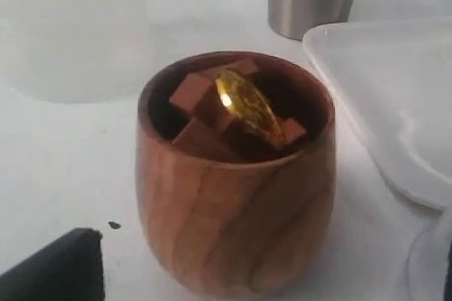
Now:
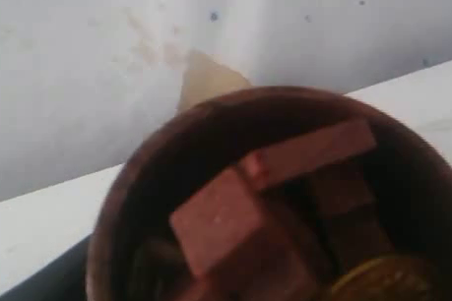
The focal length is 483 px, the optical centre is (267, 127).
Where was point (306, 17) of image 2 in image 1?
out of view
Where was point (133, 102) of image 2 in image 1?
out of view
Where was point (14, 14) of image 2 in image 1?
out of view
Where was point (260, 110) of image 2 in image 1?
moved
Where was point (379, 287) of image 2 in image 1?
moved
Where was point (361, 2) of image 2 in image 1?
out of view
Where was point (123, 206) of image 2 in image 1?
on the gripper
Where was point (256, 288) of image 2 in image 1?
moved
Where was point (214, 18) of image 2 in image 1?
out of view
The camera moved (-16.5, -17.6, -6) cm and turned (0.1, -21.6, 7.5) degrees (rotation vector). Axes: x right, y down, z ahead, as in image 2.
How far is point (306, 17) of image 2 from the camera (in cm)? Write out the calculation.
Match in image 1: out of view, so can't triangulate
Depth: about 64.6 cm
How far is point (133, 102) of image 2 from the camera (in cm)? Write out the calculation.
Match in image 1: out of view, so can't triangulate
Depth: about 66.2 cm
